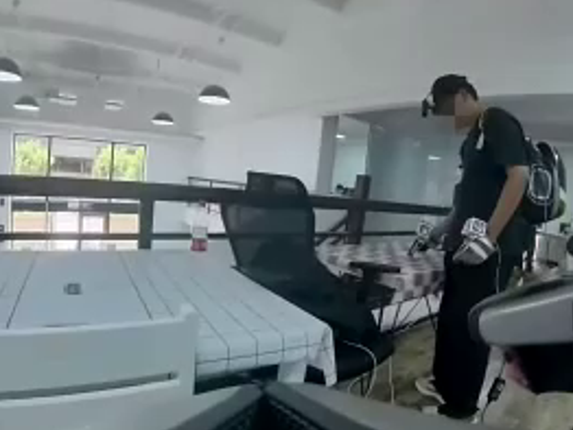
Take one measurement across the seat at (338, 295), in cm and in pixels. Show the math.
Actual size ≈ 86.8 cm
Endpoints: (257, 206), (390, 353)
Apparent size = √((390 - 257)² + (353 - 206)²) = 198 px
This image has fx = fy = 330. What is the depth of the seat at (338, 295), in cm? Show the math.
Depth = focal length × actual size / apparent size = 330 × 86.8 / 198 = 144.7 cm
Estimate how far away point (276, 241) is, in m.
1.541
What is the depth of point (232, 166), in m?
5.775
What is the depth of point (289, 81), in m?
5.081
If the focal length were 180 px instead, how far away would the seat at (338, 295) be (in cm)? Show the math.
Depth = focal length × actual size / apparent size = 180 × 86.8 / 198 = 78.9 cm
